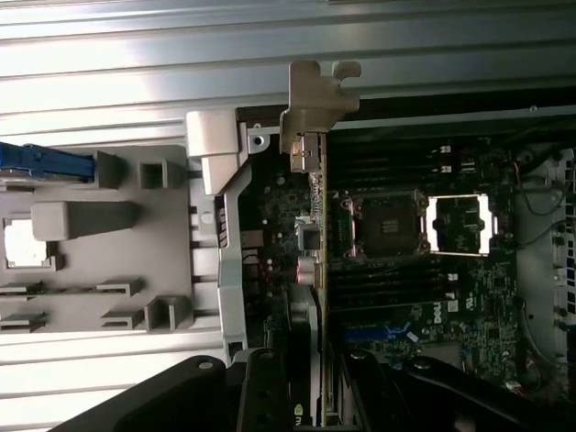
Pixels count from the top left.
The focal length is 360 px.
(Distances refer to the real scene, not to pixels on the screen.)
Q: Determine the distance from the spot at pixel 543,140 to the spot at pixel 86,59. Reply in plain English.
A: Around 0.524m, point to point.
Q: Tell me how far into the scene the spot at pixel 86,59 sits, measured from the camera. Reply in plain English.
A: 0.399m from the camera.
Q: the depth at the spot at pixel 160,62? Reply in plain English.
A: It's roughly 0.400m from the lens.
